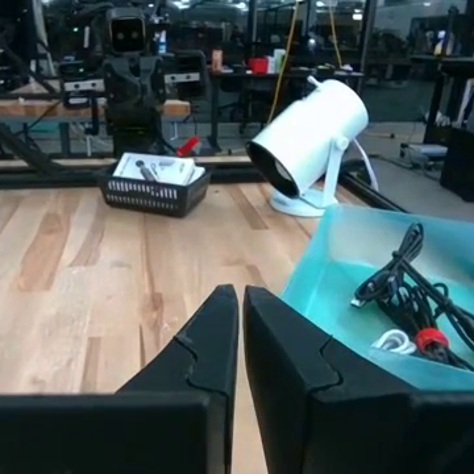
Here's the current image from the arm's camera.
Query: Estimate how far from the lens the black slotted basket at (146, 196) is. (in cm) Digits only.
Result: 60.2
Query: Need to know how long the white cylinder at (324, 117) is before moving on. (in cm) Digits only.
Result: 17.0
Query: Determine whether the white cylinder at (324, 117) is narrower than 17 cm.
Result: Yes
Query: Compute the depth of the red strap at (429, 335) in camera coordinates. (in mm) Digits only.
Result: 349
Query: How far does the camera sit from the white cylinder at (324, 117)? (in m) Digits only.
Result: 0.582
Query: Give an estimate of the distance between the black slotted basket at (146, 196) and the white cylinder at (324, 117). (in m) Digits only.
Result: 0.267
